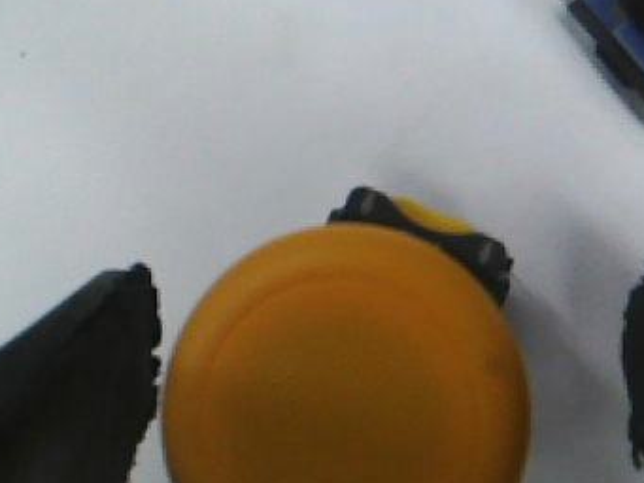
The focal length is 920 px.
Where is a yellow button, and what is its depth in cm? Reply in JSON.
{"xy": [344, 404], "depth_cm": 9.4}
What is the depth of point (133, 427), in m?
0.11
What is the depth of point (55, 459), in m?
0.09
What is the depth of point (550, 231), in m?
0.17
